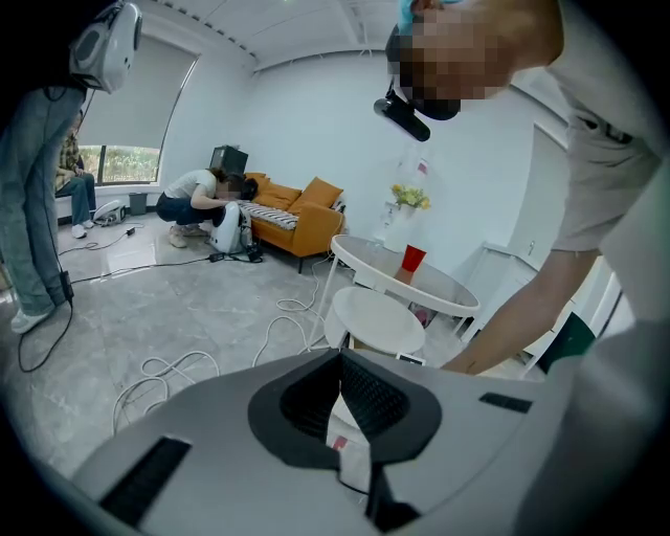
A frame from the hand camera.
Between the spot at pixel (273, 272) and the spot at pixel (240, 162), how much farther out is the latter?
About 0.69 m.
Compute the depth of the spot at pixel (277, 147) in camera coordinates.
It's about 1.66 m away.
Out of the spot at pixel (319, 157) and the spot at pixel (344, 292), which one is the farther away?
the spot at pixel (319, 157)
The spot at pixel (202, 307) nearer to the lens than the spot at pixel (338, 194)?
Yes
